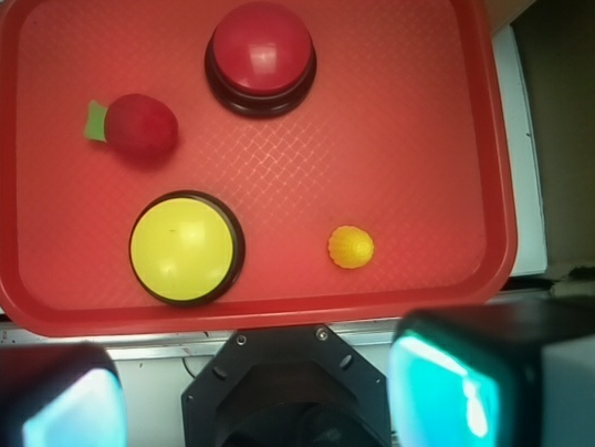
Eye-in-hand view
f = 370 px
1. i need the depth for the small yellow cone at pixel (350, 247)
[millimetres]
250 millimetres
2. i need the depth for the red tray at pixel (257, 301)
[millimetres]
271 millimetres
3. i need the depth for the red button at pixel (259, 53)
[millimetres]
250 millimetres
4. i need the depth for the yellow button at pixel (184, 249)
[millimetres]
235 millimetres
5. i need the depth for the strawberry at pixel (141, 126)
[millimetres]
224 millimetres
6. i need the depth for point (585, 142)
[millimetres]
272 millimetres
